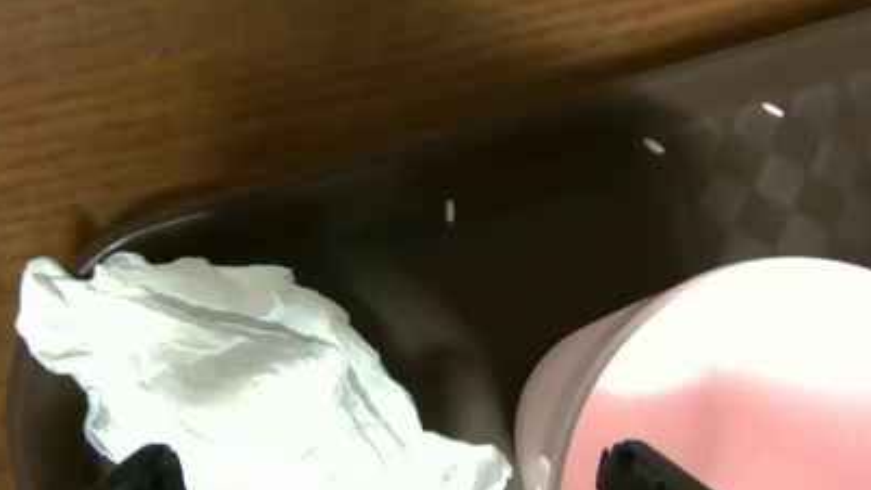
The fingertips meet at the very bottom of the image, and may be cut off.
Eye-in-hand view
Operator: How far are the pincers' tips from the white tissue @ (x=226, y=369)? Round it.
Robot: 7 centimeters
